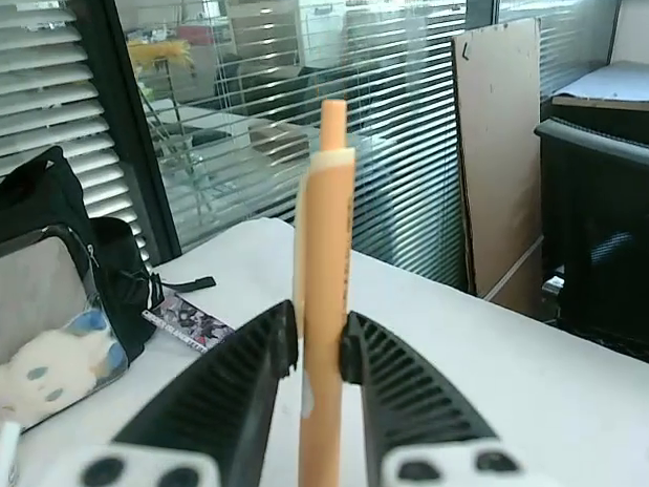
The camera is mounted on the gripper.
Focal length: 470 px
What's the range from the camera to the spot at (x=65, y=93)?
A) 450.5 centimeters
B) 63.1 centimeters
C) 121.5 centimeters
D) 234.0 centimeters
B
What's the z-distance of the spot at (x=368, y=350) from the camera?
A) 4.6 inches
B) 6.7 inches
A
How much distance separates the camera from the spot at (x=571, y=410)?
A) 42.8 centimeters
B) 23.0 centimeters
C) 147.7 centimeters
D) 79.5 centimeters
A
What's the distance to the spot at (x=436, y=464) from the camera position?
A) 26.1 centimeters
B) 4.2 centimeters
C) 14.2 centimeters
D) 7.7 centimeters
D
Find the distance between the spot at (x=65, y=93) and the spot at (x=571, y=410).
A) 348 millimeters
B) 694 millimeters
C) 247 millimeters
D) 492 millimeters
B
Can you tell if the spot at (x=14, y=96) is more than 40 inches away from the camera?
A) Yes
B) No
B
